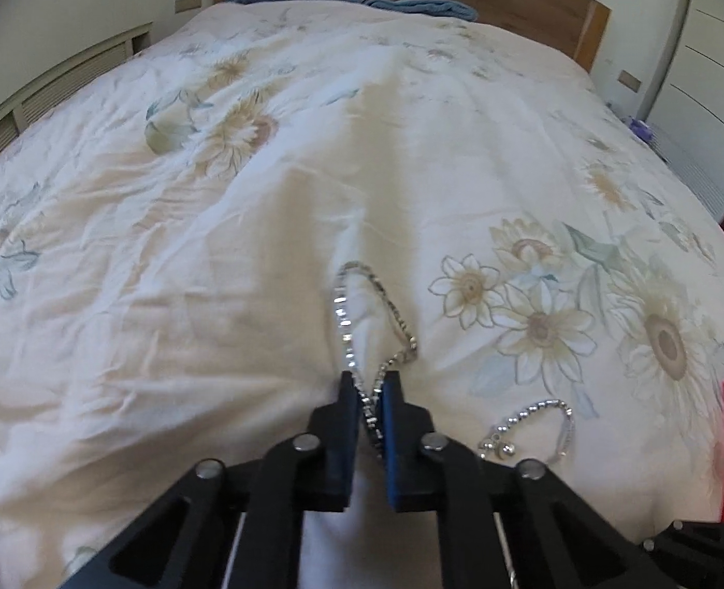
How far does the camera sit from point (343, 349)? Round it. Reply in plain English. The distance between the lens and point (343, 349) is 5 inches.
Camera distance of point (565, 418)? Round it. Reply in plain English. From where the picture was taken, point (565, 418) is about 5 inches away.
What's the distance to point (584, 408) from the camera position? Round it. Reply in plain English. The distance from the camera to point (584, 408) is 5 inches.
Is point (438, 271) nearer the camera than point (448, 141) is? Write 1 for yes and 0 for no. 1
how far away is point (619, 450) from the camera in this shot
Round it. Reply in plain English. The distance from the camera to point (619, 450) is 4 inches.
